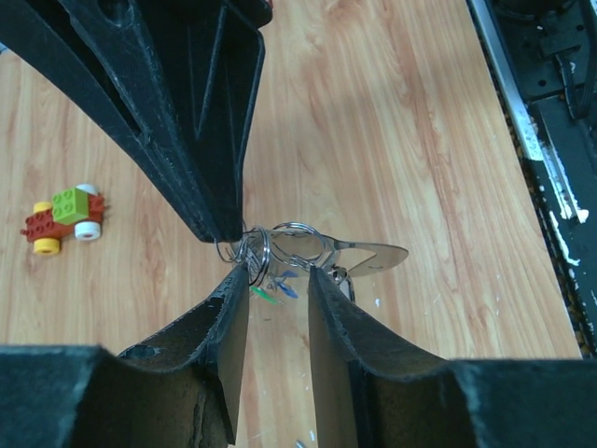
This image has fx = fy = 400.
Q: How far back from the lens is the surface at 492,289?
A: 12.9 inches
Q: What depth would a depth sensor at the camera report for the surface at 24,335?
A: 18.4 inches
Q: Give an estimate of the distance between the surface at 94,84 and the surface at 24,335.
A: 18.8 inches
Q: At what distance from the camera does the surface at 52,318 appear?
A: 18.1 inches
Q: How far into the scene is the surface at 210,189, counting from the camera?
A: 5.2 inches
Q: Estimate depth: the surface at 94,84.
A: 4.5 inches
Q: Tell me the distance from the viewpoint to the surface at 26,329.
A: 18.4 inches
